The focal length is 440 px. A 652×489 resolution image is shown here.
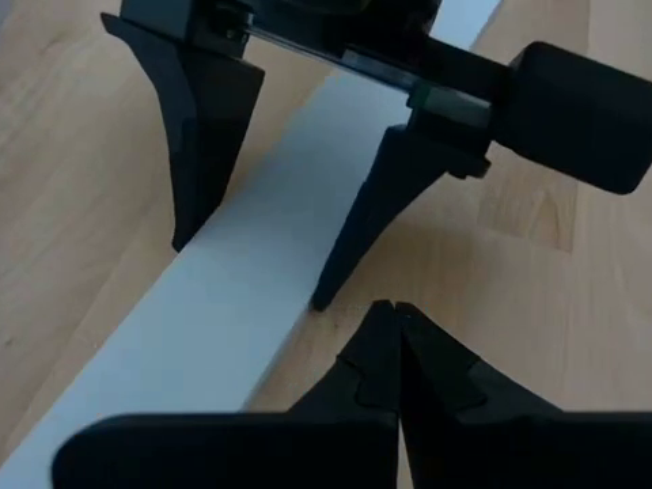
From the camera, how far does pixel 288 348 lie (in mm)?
160

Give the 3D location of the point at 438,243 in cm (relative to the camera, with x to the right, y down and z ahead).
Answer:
(4.7, 0.0, 18.2)

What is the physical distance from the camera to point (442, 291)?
17.2 centimetres

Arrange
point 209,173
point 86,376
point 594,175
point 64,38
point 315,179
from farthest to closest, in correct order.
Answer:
point 64,38
point 315,179
point 209,173
point 86,376
point 594,175

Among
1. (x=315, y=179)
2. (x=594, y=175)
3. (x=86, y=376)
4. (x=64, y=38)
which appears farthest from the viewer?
(x=64, y=38)

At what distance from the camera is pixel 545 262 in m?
0.180

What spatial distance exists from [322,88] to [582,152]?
13.0 centimetres

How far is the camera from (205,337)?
15.7 cm

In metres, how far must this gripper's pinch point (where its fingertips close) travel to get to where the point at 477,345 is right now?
0.070

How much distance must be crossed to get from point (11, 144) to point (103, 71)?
0.052 metres

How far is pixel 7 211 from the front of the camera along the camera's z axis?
0.589 ft

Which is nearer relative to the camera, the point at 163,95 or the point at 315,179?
the point at 163,95

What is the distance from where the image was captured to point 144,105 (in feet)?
0.678

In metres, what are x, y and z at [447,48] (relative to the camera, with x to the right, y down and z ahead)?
(0.038, -0.062, 0.135)

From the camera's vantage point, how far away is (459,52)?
0.135 meters

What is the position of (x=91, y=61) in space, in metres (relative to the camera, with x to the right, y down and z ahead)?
(-0.110, -0.086, 0.216)

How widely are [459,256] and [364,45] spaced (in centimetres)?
9.1

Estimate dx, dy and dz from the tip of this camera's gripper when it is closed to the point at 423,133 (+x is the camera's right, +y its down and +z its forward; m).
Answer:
(0.012, -0.055, 0.029)

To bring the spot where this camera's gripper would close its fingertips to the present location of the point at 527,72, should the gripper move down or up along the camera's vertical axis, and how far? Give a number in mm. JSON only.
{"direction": "up", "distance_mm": 67}

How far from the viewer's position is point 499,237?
0.185 m

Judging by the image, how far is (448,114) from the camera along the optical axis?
5.34 inches

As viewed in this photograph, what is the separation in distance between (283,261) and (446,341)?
0.100 meters

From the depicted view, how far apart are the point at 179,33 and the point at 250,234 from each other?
73 mm

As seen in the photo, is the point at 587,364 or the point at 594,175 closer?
the point at 594,175

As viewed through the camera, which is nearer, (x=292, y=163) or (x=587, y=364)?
(x=587, y=364)

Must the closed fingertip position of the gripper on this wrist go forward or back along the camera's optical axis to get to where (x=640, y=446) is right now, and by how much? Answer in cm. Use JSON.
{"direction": "back", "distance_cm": 7.4}

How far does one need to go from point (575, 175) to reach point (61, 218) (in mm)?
185
